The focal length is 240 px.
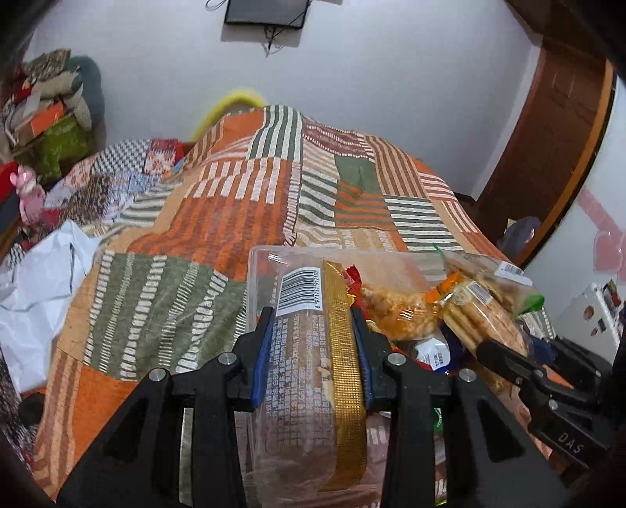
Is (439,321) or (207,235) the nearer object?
(439,321)

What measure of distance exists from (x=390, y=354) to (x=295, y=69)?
1400 millimetres

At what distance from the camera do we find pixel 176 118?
1.053 meters

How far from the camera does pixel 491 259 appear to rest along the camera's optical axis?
169 mm

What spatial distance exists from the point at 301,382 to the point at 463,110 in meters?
1.992

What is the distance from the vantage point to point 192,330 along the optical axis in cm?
16.5

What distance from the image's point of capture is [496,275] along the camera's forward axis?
153mm

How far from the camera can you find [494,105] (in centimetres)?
124.6

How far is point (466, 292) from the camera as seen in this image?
0.141 metres

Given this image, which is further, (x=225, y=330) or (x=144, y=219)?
(x=144, y=219)

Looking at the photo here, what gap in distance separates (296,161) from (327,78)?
3.458 feet

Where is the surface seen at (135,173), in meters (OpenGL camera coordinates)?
(-0.574, 0.255, -0.587)

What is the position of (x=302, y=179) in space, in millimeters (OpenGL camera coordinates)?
(-20, 127, -406)

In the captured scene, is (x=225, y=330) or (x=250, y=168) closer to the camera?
(x=225, y=330)

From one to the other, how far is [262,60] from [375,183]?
1.039 metres

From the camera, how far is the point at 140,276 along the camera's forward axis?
0.184 metres

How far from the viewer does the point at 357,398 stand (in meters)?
0.071

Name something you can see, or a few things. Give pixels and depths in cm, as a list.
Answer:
- gold strip [344,378]: 7.6 cm
